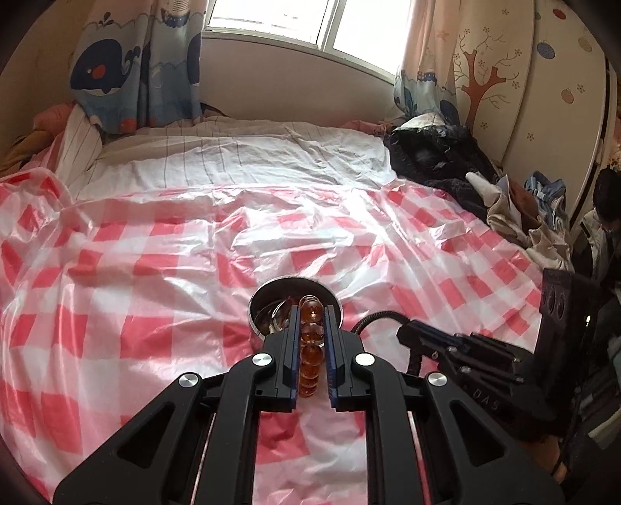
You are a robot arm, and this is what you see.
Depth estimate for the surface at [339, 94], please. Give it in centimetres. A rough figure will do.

~102 centimeters

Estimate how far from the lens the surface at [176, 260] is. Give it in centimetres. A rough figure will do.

~27 centimeters

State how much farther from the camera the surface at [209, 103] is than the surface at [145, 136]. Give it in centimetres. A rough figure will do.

~22 centimeters

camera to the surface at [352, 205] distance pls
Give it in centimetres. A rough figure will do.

~52 centimeters

